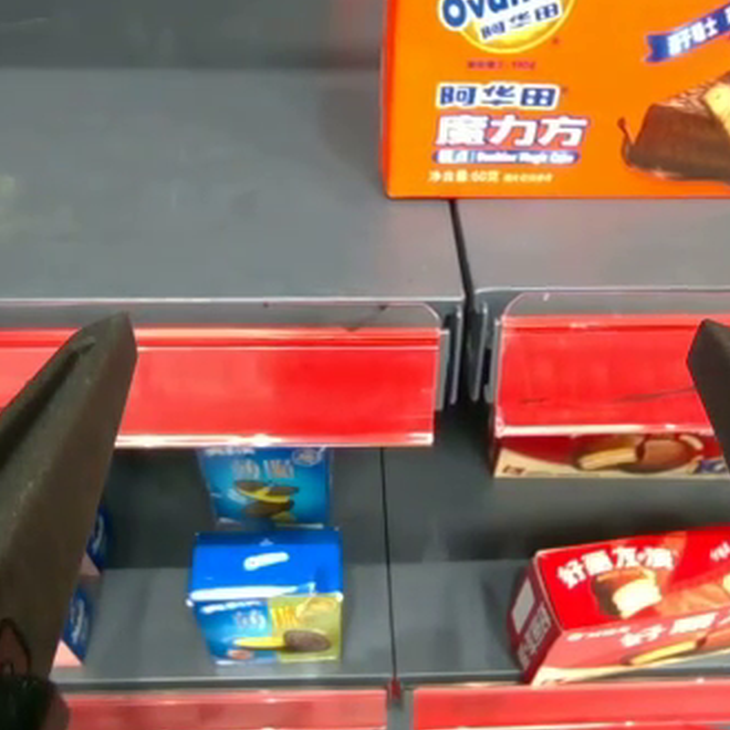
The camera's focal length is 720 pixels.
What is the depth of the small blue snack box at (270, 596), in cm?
45.6
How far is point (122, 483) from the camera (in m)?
0.629
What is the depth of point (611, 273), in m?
0.231
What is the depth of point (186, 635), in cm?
55.4
